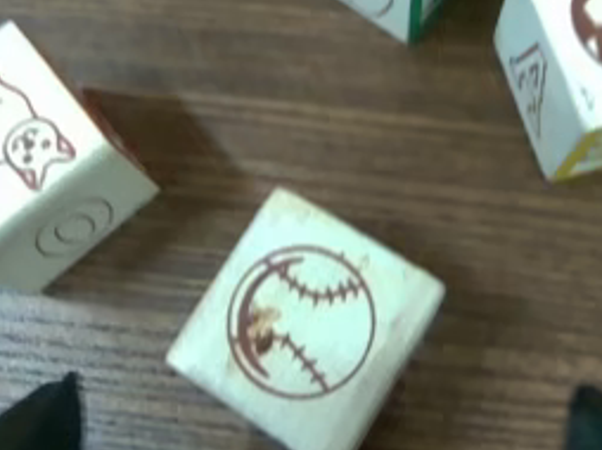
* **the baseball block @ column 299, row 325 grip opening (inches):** 1
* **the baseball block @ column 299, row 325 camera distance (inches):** 4
